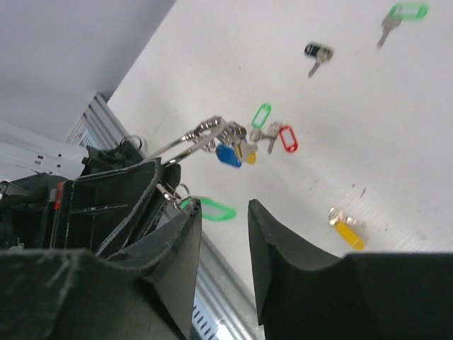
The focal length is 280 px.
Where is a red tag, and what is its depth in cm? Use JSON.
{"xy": [287, 134], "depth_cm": 46.0}
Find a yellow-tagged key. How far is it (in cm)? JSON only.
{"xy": [352, 239], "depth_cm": 37.6}
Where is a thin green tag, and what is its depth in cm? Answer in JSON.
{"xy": [405, 10], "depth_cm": 40.5}
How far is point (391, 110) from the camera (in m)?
0.390
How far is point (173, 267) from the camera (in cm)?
7.5
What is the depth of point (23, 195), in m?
0.280
